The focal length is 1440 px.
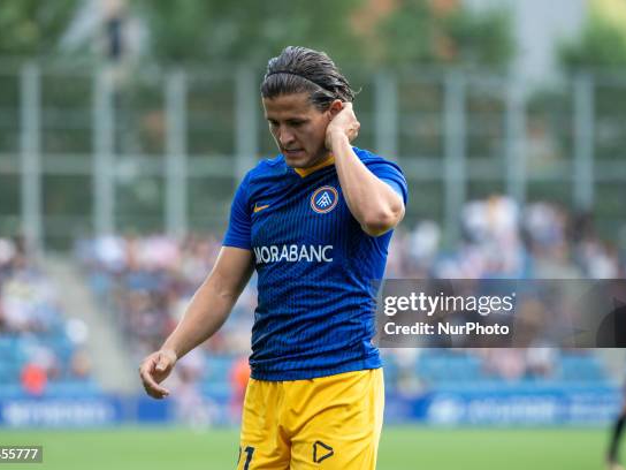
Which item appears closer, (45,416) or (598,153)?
(45,416)

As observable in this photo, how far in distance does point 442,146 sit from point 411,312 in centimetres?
2550

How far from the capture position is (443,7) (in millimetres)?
51550

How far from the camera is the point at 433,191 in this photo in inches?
1186

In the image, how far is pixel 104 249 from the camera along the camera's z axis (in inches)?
1088

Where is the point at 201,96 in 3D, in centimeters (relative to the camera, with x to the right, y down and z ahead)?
(-229, -286, 2963)

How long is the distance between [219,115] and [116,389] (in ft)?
21.7

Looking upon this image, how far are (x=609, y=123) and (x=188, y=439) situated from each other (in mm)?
13407

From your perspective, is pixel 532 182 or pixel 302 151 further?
pixel 532 182

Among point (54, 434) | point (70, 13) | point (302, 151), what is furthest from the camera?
point (70, 13)

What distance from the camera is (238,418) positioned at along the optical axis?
25.5 metres

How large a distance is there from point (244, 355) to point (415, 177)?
652 cm

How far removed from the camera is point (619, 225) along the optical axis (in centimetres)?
3068

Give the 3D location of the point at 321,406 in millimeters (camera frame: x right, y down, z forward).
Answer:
(29, 572, 4809)

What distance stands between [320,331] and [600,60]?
148ft

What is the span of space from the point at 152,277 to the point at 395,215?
2227 centimetres

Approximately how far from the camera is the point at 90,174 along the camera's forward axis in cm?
2934

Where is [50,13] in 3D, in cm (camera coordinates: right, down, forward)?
(-741, -624, 4041)

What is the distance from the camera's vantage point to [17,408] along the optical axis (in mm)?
24215

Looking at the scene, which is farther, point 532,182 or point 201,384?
point 532,182

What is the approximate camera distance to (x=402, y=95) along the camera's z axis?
30023mm

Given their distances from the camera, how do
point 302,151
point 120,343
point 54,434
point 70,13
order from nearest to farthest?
point 302,151 → point 54,434 → point 120,343 → point 70,13

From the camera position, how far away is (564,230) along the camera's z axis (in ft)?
99.8
